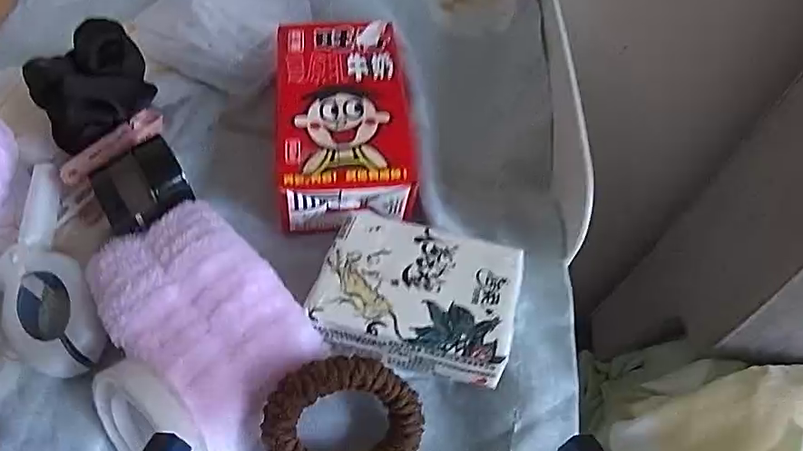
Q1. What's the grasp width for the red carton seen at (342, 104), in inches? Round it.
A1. 2 in

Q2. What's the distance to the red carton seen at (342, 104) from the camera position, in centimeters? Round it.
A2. 20 cm

